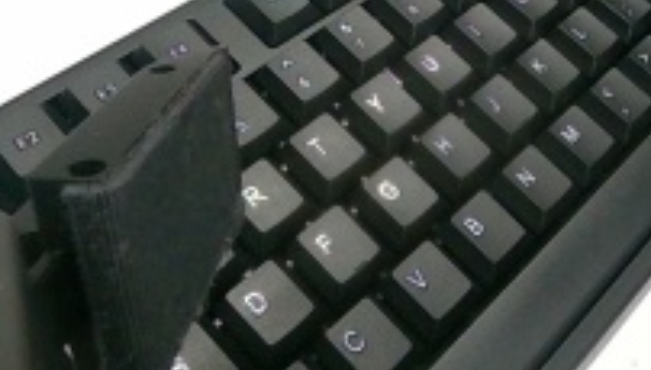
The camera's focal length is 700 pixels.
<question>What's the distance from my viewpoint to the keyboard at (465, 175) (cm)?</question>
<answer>15.9 cm</answer>
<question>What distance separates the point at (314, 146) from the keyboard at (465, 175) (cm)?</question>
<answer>3.5 cm</answer>
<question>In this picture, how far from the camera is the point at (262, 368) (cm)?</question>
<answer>14.1 cm</answer>
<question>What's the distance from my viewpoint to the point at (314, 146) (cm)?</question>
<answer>15.9 cm</answer>
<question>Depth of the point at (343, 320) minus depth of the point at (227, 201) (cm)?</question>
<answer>3.4 cm</answer>
